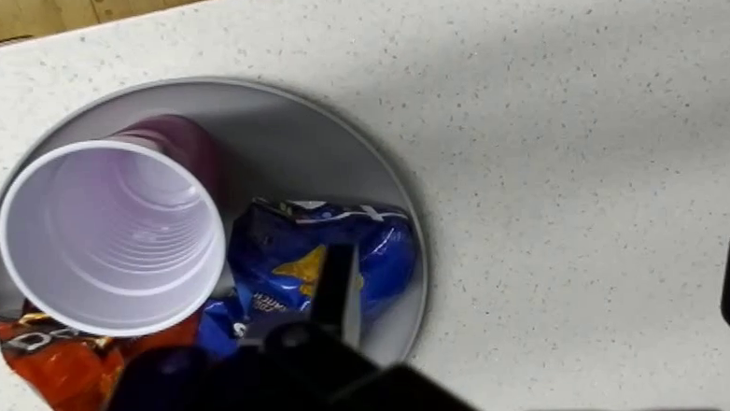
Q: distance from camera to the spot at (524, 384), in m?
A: 0.499
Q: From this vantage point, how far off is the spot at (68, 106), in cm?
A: 40.3
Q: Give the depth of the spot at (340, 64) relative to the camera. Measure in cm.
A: 40.6
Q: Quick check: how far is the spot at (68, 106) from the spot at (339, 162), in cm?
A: 15.8
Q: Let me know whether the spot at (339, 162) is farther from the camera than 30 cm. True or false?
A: true
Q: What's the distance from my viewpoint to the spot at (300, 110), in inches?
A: 16.0
